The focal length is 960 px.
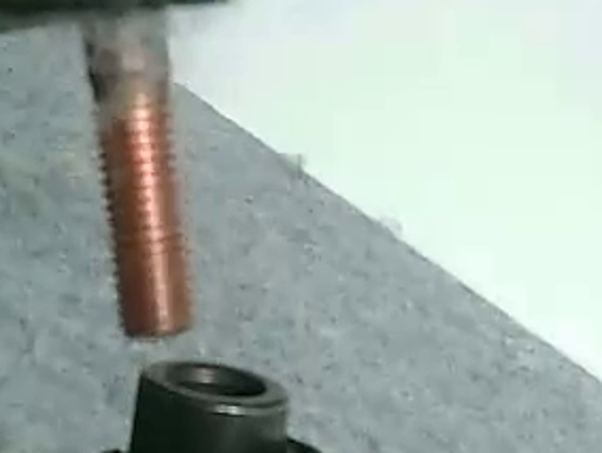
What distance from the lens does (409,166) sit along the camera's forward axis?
494 millimetres

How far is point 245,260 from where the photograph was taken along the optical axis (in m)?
0.417

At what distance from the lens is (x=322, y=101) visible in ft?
1.667

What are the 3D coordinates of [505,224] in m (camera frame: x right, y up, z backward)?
(0.100, 0.001, -0.477)

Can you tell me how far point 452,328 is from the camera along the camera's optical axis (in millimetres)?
447

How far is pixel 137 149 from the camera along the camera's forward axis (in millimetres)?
114

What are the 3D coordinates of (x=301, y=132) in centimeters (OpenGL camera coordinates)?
(0.0, 5.0, -51.8)

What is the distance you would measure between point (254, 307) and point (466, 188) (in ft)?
0.481

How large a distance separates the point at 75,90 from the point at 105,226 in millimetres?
116

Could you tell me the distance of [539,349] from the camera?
18.40 inches

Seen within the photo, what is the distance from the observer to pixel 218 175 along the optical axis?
47.2 cm

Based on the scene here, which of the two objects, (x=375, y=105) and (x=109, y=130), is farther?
(x=375, y=105)

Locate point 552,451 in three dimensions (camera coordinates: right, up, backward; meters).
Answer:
(0.103, -0.093, -0.398)

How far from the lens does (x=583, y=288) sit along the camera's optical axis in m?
0.466

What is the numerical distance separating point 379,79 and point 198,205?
11.9cm

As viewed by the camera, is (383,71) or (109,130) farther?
(383,71)

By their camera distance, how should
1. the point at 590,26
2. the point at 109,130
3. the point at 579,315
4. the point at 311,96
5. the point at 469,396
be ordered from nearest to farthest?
1. the point at 109,130
2. the point at 469,396
3. the point at 590,26
4. the point at 579,315
5. the point at 311,96

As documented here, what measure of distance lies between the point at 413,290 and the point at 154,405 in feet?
1.152

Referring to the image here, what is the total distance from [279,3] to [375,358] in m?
0.207

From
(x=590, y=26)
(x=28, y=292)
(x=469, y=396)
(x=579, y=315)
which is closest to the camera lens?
(x=28, y=292)

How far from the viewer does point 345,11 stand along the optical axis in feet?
1.611
